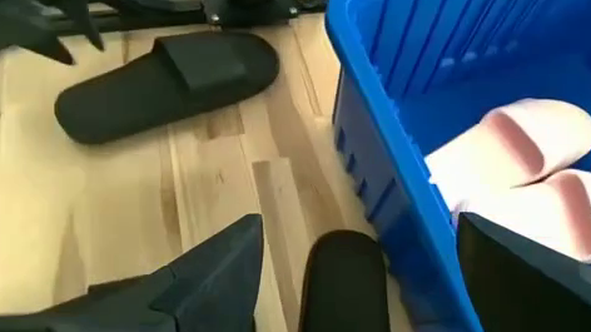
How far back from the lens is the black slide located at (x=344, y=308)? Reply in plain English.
The black slide located at (x=344, y=308) sits 382 millimetres from the camera.
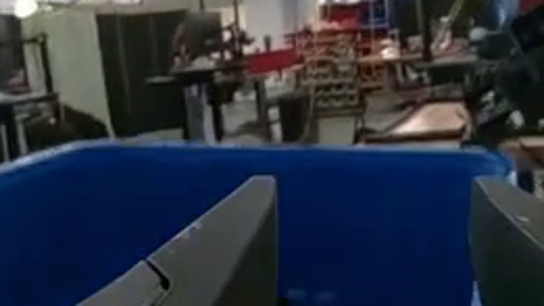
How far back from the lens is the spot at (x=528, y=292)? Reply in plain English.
The spot at (x=528, y=292) sits 83 millimetres from the camera.
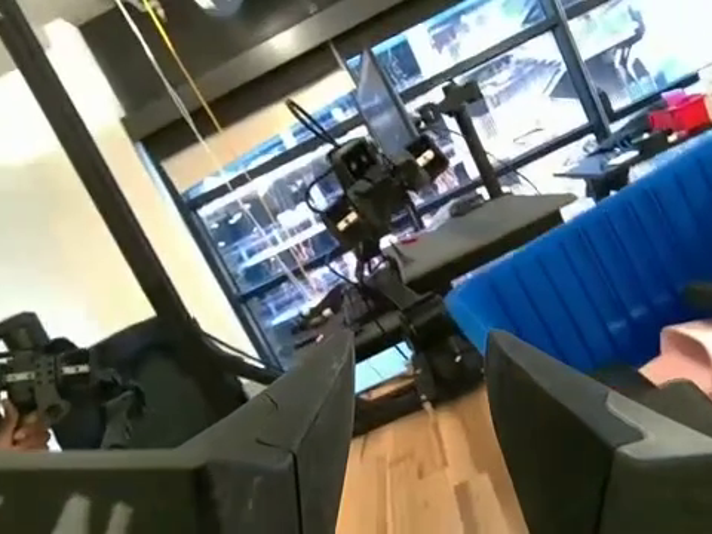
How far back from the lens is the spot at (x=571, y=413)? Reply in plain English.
The spot at (x=571, y=413) sits 67 millimetres from the camera.
